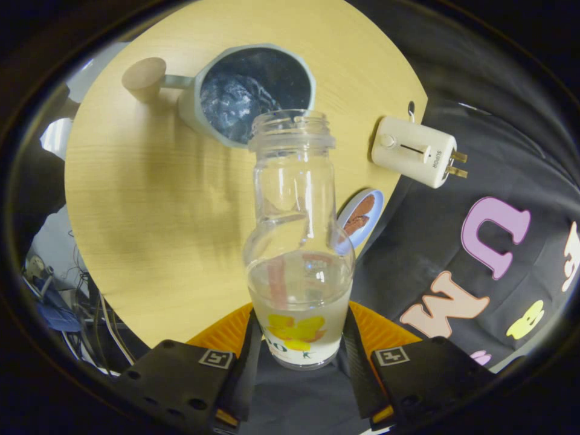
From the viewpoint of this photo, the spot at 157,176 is 18.8 centimeters away.
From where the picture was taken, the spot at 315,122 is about 8.2 centimeters away.
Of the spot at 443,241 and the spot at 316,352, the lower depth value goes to the spot at 316,352.
